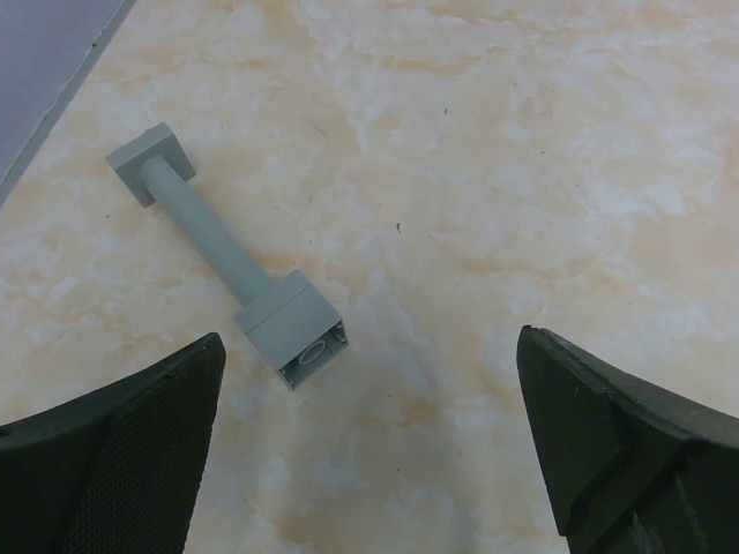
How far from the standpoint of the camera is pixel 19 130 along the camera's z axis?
0.298 m

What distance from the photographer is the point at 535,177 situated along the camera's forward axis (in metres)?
0.250

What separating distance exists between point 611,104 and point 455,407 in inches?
7.47

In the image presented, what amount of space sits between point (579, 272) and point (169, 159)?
201 mm

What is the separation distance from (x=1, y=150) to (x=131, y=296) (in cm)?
14.5

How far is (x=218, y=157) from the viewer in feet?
0.873

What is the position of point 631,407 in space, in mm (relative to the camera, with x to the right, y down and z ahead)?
(45, 23, 85)

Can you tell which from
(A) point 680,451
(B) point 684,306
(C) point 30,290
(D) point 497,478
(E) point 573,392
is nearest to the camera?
(A) point 680,451

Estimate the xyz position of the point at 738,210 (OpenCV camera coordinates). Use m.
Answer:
(0.179, -0.032, 0.236)

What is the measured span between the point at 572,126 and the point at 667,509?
23.1 cm

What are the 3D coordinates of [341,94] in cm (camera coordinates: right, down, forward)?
(-1.6, -10.4, 28.3)

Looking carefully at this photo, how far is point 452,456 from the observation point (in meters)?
0.193

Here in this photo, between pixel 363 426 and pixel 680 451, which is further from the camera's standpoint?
pixel 363 426

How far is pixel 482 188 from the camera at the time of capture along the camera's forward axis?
0.817 feet

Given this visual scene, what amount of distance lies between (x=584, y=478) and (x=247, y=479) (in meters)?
0.137

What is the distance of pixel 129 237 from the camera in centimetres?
24.6

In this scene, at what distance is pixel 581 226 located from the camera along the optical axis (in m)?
0.236

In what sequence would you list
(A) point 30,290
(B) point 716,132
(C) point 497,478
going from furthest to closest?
(B) point 716,132 > (A) point 30,290 > (C) point 497,478

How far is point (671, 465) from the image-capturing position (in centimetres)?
7.2

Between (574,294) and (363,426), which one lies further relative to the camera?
(574,294)

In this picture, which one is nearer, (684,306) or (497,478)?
(497,478)

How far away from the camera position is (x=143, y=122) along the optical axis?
280mm

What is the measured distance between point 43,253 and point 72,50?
16.2 centimetres
